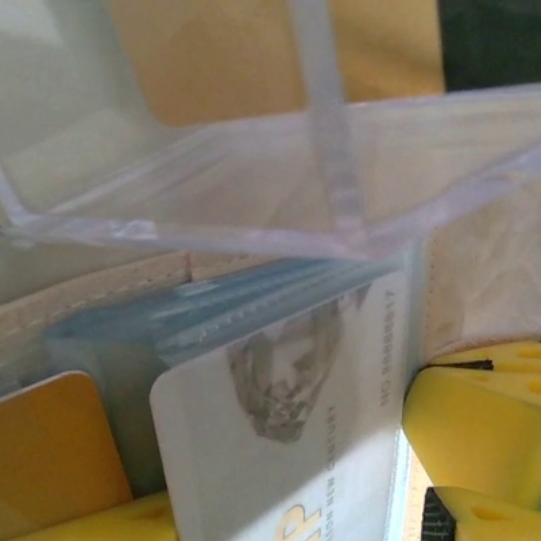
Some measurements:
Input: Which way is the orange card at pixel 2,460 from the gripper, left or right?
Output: Left, judging by the image.
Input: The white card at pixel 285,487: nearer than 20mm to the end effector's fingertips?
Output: Yes
